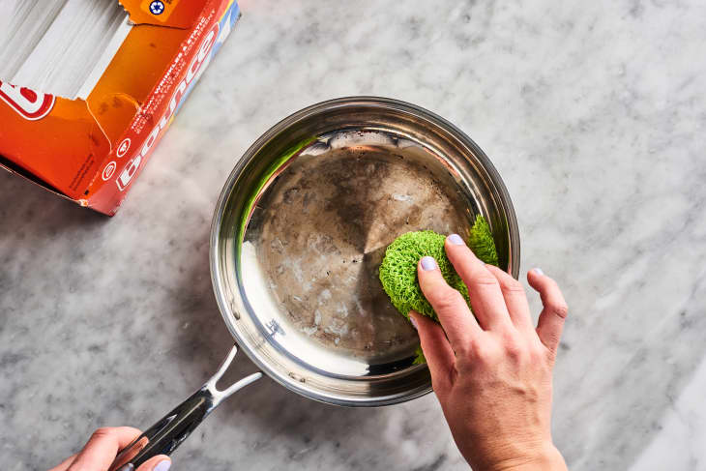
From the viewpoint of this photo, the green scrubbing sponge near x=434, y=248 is 57 centimetres away.
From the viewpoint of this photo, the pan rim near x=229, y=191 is 58 centimetres away.
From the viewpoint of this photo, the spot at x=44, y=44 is 57 centimetres away.
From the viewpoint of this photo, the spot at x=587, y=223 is 65 centimetres away.
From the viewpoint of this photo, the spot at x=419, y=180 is 63 centimetres away.
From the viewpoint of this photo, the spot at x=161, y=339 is 63 centimetres away.
